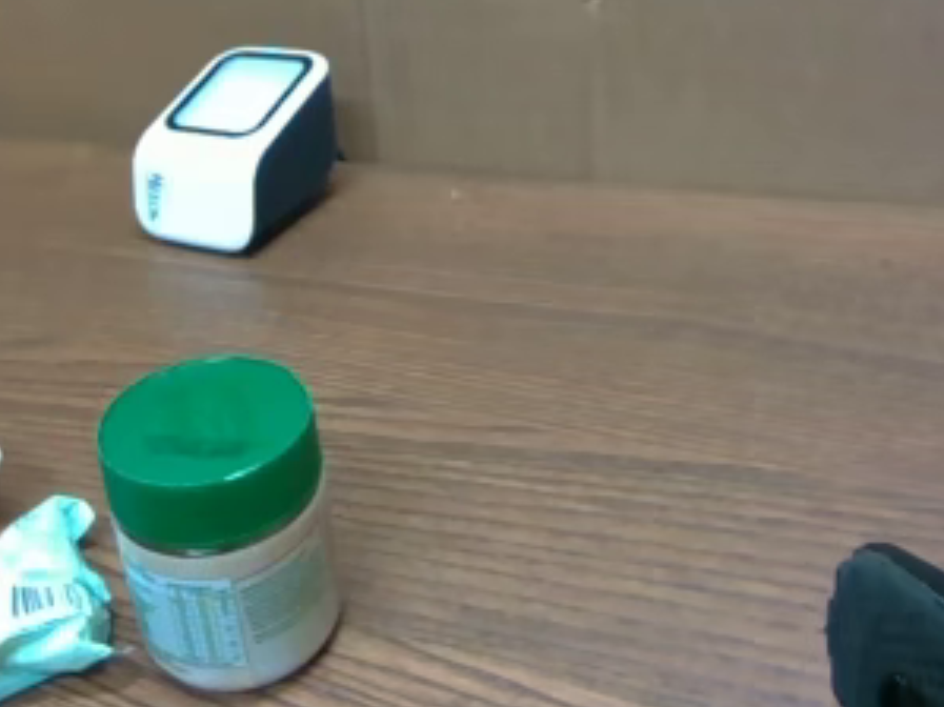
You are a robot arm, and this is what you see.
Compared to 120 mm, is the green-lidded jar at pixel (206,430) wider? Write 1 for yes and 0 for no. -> 0
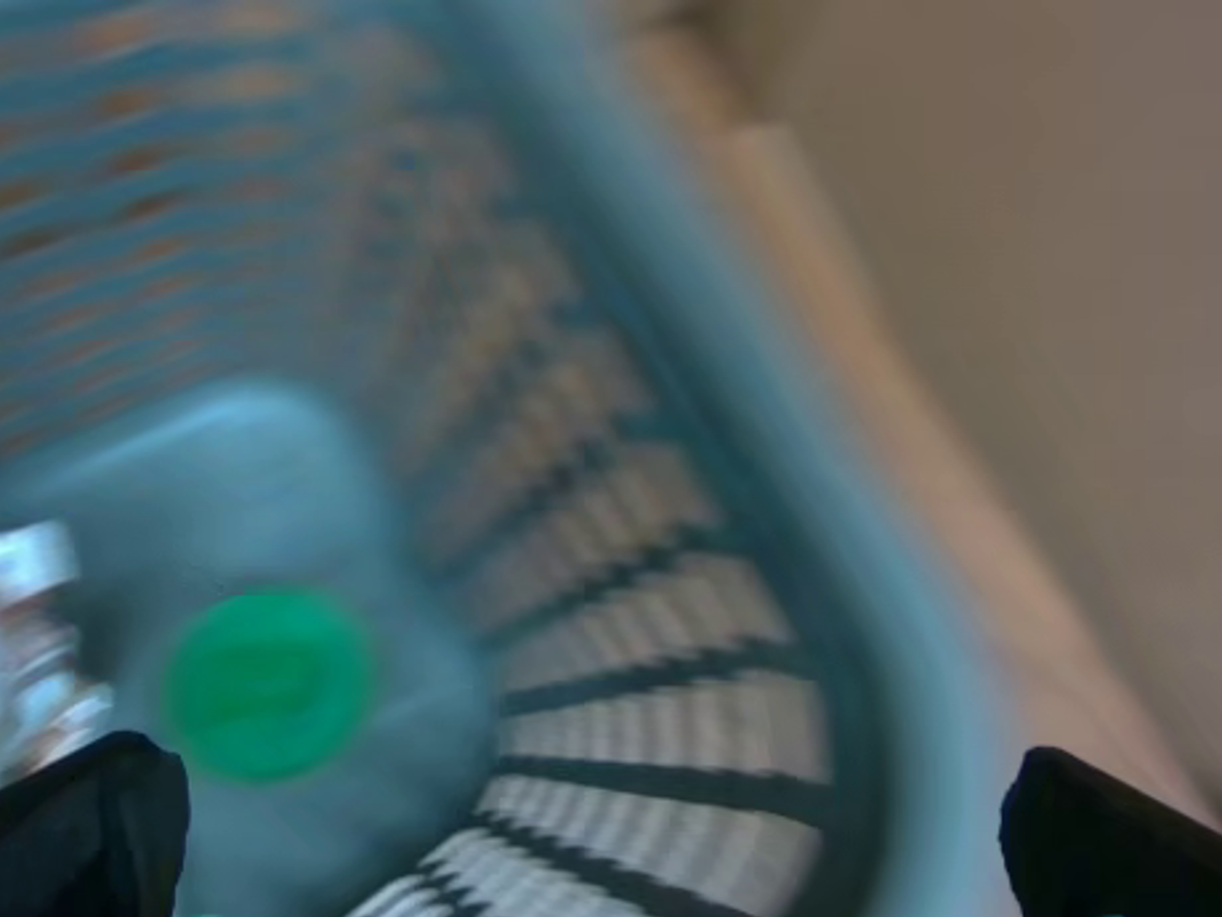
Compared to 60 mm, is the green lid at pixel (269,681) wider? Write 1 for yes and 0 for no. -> 1
